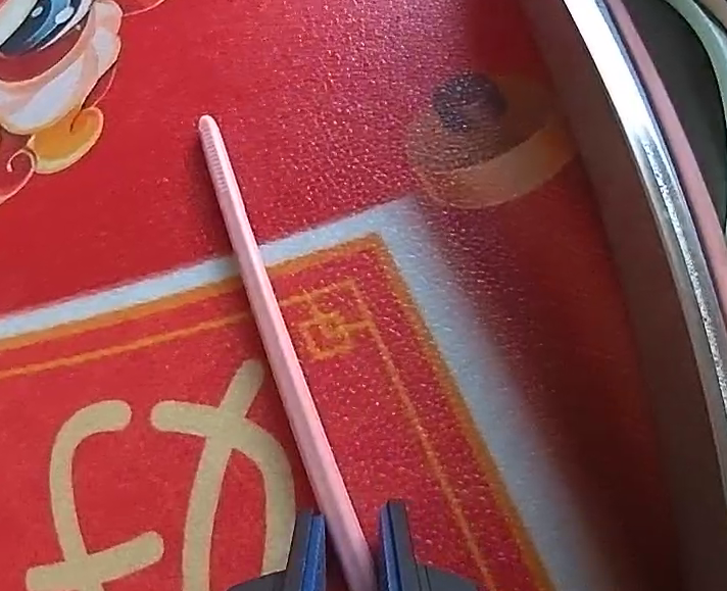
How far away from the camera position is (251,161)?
160 mm

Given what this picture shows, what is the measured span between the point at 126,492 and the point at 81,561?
0.79 inches

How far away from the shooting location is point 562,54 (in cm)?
14.7

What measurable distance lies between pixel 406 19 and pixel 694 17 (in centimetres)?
8.4

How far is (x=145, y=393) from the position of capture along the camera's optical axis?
5.43 inches

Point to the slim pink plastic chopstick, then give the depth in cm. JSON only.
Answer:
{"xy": [274, 337], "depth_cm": 13.9}

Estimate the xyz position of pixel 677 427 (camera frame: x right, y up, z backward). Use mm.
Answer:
(63, -24, -112)

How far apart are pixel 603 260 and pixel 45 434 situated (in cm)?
14.0

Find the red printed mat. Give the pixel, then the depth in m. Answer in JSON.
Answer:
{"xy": [115, 41], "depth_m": 0.185}

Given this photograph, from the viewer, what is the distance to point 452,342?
137 mm

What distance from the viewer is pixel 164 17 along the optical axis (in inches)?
7.36

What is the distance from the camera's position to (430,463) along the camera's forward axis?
12.7cm

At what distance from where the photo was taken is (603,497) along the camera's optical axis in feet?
0.398

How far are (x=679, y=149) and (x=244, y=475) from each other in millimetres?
134

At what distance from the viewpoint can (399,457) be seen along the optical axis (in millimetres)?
128

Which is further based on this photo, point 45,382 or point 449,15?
point 449,15

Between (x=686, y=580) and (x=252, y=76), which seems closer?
(x=686, y=580)

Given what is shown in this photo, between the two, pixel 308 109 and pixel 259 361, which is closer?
pixel 259 361

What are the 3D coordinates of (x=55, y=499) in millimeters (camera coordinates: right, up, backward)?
(-72, -46, -130)
